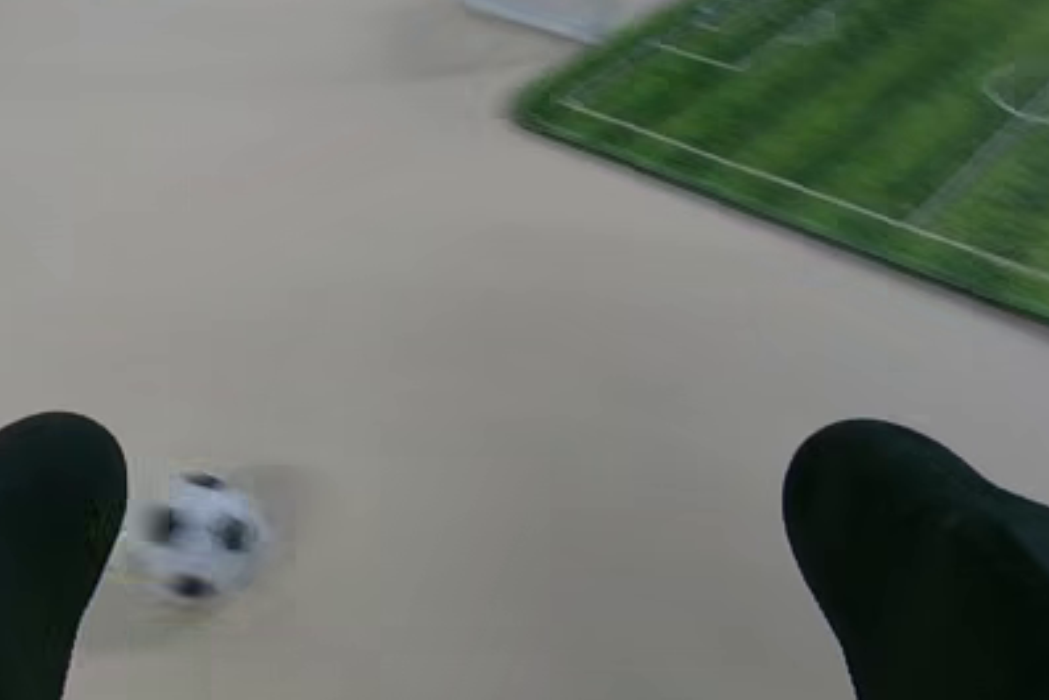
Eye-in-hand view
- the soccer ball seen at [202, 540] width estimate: 2 centimetres
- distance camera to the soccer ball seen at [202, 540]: 18 centimetres
